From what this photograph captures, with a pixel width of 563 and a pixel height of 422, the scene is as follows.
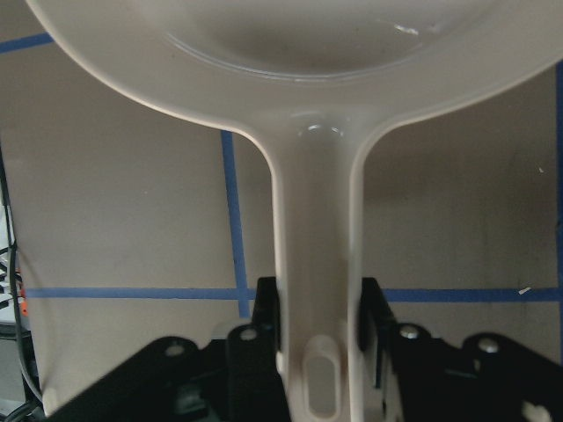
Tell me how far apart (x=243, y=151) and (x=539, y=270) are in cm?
23.5

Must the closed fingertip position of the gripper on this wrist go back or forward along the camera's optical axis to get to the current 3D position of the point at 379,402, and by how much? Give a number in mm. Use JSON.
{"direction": "forward", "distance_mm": 96}

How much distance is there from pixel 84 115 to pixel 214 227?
158mm

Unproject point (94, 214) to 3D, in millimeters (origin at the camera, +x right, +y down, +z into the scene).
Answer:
(-180, 5, 381)

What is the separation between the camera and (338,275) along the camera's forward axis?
0.506 feet

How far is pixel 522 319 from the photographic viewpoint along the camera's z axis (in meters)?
0.29

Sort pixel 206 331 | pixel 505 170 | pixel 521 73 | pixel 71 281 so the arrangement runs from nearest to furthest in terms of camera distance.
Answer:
pixel 521 73 → pixel 505 170 → pixel 206 331 → pixel 71 281

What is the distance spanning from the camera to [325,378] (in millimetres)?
156

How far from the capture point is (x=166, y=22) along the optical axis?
0.588 ft

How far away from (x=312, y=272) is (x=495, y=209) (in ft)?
0.63

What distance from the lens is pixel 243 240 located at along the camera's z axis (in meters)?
0.34

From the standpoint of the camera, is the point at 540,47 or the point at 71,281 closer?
the point at 540,47

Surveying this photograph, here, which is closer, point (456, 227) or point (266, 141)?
point (266, 141)

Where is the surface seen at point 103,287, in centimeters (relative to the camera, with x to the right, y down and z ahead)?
(-17.5, 7.4, 38.8)

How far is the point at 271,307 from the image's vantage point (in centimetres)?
13.3

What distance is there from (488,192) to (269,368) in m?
0.25

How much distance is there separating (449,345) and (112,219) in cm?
33.9

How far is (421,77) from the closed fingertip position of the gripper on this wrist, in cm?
9.9

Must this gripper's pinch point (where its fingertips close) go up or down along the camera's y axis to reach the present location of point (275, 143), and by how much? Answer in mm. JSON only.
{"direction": "up", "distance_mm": 63}

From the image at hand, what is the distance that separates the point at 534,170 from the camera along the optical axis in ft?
0.91

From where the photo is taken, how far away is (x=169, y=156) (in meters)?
0.35

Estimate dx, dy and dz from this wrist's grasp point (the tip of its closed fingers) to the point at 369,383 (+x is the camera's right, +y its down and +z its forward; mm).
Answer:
(36, 62, 78)

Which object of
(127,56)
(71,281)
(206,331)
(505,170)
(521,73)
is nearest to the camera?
(521,73)

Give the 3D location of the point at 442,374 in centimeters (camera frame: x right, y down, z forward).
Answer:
(3.2, 3.5, 8.6)

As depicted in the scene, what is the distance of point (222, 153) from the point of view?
13.38 inches

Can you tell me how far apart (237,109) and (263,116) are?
0.40 inches

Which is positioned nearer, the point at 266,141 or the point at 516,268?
the point at 266,141
